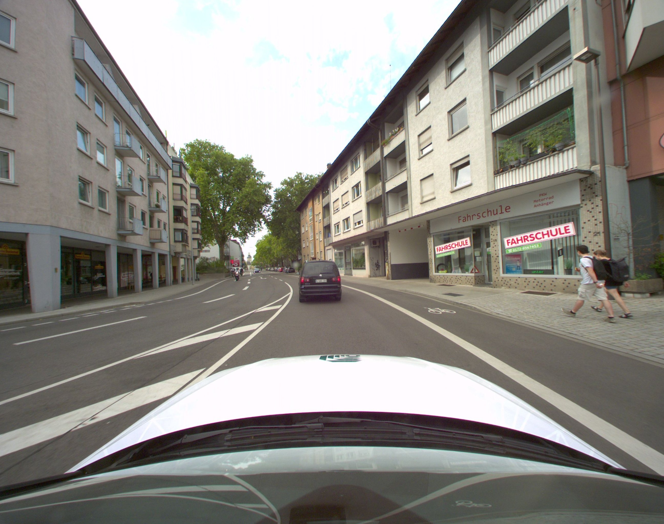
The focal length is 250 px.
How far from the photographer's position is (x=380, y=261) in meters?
22.8

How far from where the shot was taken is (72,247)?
1634 cm

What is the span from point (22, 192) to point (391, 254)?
64.3 feet

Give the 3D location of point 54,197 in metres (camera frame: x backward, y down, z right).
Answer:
(-11.27, -2.82, -12.79)

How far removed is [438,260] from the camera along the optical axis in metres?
14.8

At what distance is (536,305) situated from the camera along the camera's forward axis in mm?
7321

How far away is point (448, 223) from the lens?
1344 centimetres

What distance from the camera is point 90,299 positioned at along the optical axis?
1651 cm

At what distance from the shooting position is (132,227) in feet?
61.1

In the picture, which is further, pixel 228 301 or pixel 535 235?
pixel 228 301

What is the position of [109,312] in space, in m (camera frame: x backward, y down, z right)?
(-10.81, 2.22, -9.86)

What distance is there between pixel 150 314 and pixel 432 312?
997 centimetres

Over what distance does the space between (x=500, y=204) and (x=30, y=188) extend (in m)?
20.0

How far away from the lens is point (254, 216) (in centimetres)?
5096

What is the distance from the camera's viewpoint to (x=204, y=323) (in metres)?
6.91

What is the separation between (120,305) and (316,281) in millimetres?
11136

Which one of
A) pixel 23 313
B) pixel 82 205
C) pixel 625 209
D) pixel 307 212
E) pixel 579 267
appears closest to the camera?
pixel 579 267

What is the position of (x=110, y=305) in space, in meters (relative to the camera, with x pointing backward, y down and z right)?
(-12.99, 2.30, -11.82)

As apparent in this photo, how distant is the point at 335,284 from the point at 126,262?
81.9 feet

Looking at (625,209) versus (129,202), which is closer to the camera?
(625,209)

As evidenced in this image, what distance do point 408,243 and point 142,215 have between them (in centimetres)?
2212

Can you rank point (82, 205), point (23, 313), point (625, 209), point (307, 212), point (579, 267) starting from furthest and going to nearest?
1. point (307, 212)
2. point (82, 205)
3. point (23, 313)
4. point (625, 209)
5. point (579, 267)

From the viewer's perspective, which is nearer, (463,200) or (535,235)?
(535,235)
